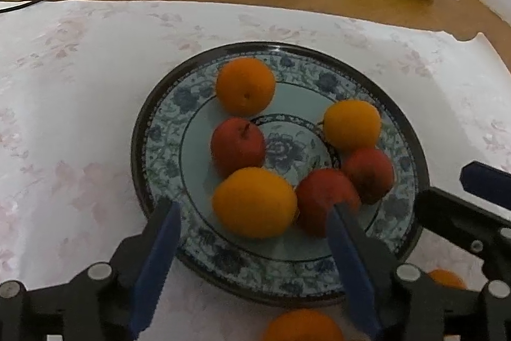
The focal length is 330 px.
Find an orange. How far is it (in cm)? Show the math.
Location: (245, 84)
Opposite edges: (218, 99), (272, 72)
Apparent span = sqrt((272 - 218)^2 + (99 - 72)^2) = 60 px
Real span ≈ 3.6 cm
Distance from the camera = focal length * real span / apparent span = 330 * 3.6 / 60 = 19.8 cm
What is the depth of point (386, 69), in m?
0.269
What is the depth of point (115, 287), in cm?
7.1
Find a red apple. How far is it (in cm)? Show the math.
Location: (236, 139)
Opposite edges: (211, 152), (263, 136)
Apparent span = sqrt((263 - 211)^2 + (152 - 136)^2) = 54 px
Real span ≈ 2.8 cm
Distance from the camera = focal length * real span / apparent span = 330 * 2.8 / 54 = 17.1 cm
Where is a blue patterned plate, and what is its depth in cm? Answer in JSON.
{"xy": [289, 271], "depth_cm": 14.5}
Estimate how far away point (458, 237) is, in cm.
10.5
